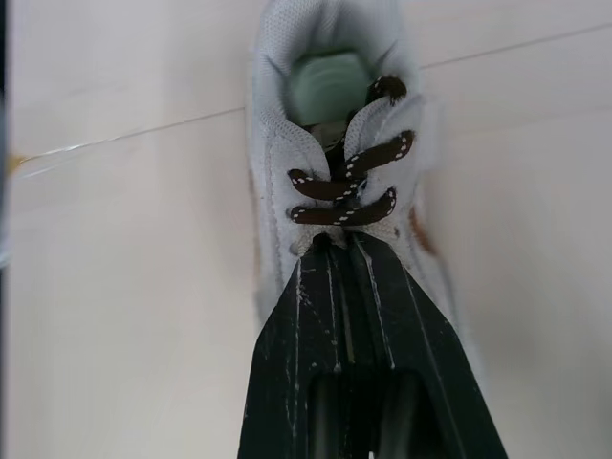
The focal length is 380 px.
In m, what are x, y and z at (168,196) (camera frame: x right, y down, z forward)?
(-0.064, -0.013, 0.167)

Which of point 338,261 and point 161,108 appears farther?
point 161,108

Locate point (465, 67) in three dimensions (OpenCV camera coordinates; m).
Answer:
(0.063, -0.065, 0.157)

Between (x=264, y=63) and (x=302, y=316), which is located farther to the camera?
(x=264, y=63)

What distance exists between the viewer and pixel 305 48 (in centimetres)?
12.2

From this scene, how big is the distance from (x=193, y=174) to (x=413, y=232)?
9.7cm

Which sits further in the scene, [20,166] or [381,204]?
[20,166]

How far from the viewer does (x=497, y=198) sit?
0.474ft

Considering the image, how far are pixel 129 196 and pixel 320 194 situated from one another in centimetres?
11.5

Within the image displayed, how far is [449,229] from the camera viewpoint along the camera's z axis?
0.143 metres

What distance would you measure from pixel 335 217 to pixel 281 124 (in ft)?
0.099

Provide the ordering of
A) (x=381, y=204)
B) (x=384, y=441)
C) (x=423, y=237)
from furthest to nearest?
(x=423, y=237) → (x=381, y=204) → (x=384, y=441)

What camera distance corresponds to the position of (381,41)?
121 mm

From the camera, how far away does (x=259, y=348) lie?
0.061 metres

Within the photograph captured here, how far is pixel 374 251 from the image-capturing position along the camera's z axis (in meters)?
0.079

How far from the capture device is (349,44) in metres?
0.119

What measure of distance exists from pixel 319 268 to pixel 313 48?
3.20 inches

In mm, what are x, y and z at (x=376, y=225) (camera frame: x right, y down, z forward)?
(16, 0, 93)

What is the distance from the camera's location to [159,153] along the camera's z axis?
0.172 metres

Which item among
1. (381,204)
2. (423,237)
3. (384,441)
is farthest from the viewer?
(423,237)

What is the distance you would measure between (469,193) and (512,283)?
3.7 cm

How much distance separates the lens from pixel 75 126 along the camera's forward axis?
18.3 cm
